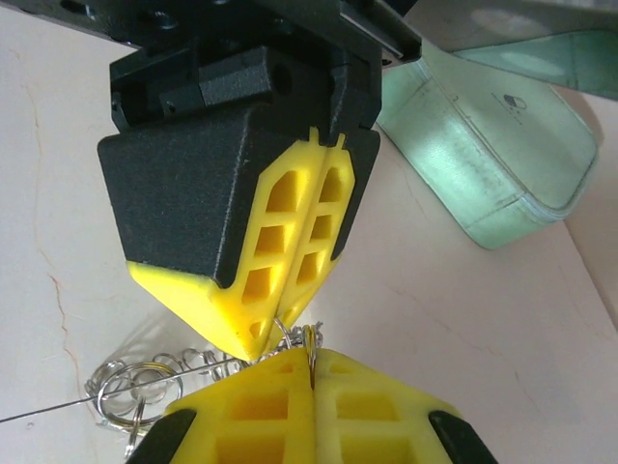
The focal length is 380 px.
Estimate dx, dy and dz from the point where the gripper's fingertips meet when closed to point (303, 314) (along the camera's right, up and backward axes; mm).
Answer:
(-4, -35, -222)

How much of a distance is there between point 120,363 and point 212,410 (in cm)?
21.6

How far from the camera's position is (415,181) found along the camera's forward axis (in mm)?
448

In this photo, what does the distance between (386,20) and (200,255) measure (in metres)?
0.072

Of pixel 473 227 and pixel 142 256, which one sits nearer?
pixel 142 256

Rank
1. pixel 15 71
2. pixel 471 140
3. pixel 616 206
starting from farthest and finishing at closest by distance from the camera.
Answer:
pixel 616 206 > pixel 471 140 > pixel 15 71

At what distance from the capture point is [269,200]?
89 millimetres

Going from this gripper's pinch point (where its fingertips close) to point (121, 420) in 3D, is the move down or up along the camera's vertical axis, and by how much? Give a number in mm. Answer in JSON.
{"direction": "down", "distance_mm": 83}

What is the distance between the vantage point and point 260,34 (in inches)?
2.90

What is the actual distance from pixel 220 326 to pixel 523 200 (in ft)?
1.260

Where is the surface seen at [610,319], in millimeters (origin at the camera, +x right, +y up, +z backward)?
(415, -120, -514)

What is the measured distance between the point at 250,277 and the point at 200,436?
0.141ft

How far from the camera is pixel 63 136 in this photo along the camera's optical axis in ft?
0.941

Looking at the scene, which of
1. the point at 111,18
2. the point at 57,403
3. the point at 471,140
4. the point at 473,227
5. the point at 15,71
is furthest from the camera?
the point at 473,227

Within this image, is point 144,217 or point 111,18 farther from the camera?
point 144,217

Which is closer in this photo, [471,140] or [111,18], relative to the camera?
[111,18]

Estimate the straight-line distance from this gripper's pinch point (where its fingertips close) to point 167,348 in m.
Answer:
0.198

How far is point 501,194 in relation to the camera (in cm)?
39.5

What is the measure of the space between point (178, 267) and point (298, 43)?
2.15 inches

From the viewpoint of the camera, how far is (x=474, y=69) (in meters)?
0.438

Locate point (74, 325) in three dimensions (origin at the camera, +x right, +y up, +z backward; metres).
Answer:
(-0.149, -0.060, -0.242)

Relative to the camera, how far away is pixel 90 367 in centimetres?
23.7

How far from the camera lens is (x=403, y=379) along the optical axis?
33.3cm

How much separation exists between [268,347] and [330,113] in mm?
64

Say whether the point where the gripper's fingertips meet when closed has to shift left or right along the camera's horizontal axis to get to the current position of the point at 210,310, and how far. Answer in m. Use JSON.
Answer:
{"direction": "left", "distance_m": 0.023}

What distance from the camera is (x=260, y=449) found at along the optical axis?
0.060 m

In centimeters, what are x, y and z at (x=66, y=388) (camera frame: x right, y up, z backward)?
(-14.6, -9.4, -22.7)
